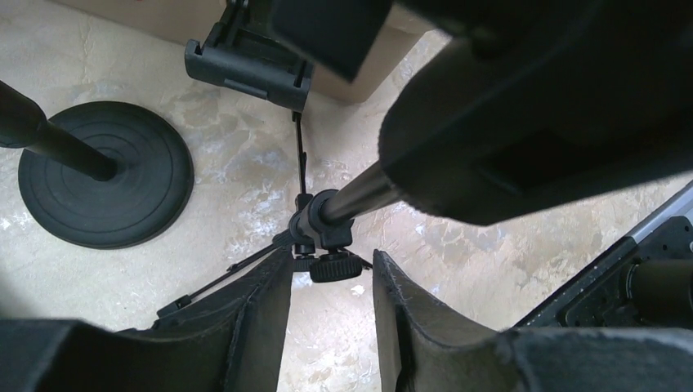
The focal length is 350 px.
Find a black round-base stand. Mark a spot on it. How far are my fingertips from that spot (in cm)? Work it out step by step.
Where the fingertips would meet: pixel (332, 256), depth ≈ 14.8 cm
Black round-base stand: pixel (107, 214), depth ≈ 24.4 cm
Ahead = object depth - fingertip depth = 24.4 - 14.8 = 9.6 cm
Right of the fingertips ≈ -16.3 cm
Down from the fingertips ≈ -1.4 cm
Distance = sqrt(ahead^2 + right^2 + down^2) = sqrt(9.6^2 + (-16.3)^2 + (-1.4)^2) = 19.0 cm
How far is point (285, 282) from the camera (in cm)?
12.5
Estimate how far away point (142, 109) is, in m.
0.263
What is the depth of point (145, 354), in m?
0.043
